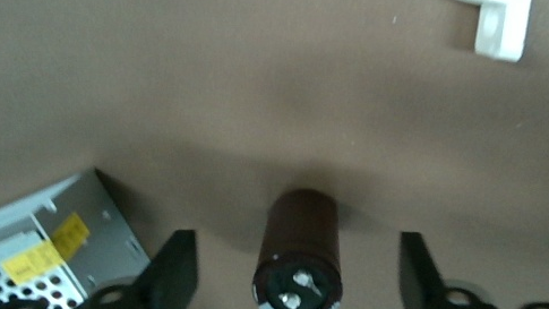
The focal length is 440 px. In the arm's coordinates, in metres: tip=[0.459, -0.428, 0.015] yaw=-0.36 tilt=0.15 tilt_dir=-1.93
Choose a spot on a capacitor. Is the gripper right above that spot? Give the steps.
Capacitor: pixel (297, 277)
Where the gripper would land: (297, 264)
Offset right in the picture ≈ 0.002 m
Offset up in the picture ≈ 0.011 m (measured parallel to the ground, though from here the point appears below the landing spot)
Picture right, in the arm's axes = (cos(yaw), sin(yaw)) = (cos(-0.36), sin(-0.36)) = (0.936, -0.352)
Picture up, in the arm's axes = (-sin(yaw), cos(yaw)) = (0.352, 0.936)
Move = offset right · picture right + offset up · picture up = 0.002 · (0.936, -0.352) + 0.011 · (0.352, 0.936) = (0.006, 0.010) m
Target = tip + move = (0.459, -0.428) + (0.006, 0.010) = (0.465, -0.418) m
Length of the move = √(0.006² + 0.010²) = 0.012 m
Lined up (within 0.02 m)? 0.012 < 0.02, so yes
